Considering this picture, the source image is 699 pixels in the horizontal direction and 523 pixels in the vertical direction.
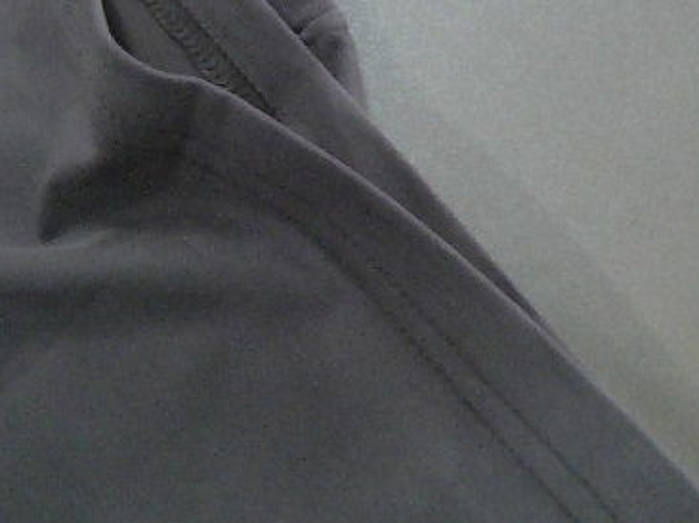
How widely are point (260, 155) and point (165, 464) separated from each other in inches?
2.72

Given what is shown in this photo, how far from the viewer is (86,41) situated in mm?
205

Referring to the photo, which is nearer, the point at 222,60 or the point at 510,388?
the point at 510,388

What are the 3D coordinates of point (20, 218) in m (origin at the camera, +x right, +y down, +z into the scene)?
(-0.075, -0.010, 0.198)

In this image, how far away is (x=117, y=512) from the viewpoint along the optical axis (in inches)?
7.30

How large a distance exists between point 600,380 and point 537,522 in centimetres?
3.0

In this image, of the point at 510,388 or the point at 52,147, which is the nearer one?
the point at 510,388

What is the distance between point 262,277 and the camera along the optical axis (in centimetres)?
19.2

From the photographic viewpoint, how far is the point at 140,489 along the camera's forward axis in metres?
0.186

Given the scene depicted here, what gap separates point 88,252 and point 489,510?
10.0 centimetres

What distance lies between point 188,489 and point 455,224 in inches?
3.10

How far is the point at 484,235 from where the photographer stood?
186mm

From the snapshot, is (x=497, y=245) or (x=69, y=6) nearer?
(x=497, y=245)

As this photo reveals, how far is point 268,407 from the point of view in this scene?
0.618 ft

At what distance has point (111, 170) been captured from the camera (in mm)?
197

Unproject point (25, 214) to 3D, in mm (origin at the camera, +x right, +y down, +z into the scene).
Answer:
(-73, -11, 198)

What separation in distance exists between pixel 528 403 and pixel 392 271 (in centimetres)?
3.8

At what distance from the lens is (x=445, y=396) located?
0.183 metres

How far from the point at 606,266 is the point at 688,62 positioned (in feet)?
0.162

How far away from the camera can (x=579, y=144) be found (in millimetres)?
189

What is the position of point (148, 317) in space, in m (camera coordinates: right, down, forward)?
(-0.044, 0.012, 0.192)
